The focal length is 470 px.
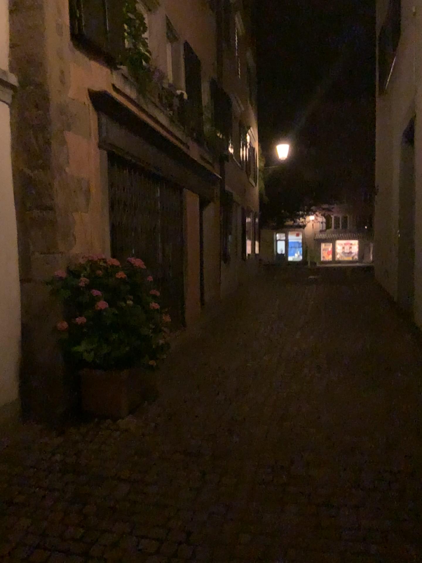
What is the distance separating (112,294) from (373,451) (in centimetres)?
227

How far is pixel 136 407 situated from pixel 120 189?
85.5 inches

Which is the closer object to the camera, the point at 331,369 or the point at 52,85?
the point at 52,85

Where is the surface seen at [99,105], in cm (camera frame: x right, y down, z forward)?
(-100, -153, 423)

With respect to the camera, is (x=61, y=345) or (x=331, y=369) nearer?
(x=61, y=345)

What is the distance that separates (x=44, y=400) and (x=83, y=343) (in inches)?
24.1

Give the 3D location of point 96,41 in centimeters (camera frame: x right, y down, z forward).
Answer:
(-101, -207, 417)

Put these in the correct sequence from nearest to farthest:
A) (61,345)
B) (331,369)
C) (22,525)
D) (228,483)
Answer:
(22,525) < (228,483) < (61,345) < (331,369)

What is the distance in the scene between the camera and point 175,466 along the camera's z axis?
9.94 feet

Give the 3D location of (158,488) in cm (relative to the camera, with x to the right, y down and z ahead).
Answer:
(-31, 126, 278)

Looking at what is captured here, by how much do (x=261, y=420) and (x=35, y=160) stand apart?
2.69 m

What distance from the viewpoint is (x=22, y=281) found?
146 inches

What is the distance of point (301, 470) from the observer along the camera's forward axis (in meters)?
2.93

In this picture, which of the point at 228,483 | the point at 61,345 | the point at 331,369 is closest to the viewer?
the point at 228,483

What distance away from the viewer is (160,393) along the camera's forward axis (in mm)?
4320

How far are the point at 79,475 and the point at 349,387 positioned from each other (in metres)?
2.53

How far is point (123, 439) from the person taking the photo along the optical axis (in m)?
3.40

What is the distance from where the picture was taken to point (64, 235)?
3.78 meters

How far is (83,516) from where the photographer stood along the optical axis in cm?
251

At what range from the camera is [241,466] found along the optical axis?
3.02 m

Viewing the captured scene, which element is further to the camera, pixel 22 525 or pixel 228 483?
pixel 228 483

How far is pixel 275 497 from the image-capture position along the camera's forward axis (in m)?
2.66

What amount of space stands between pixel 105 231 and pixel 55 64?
1.46 m
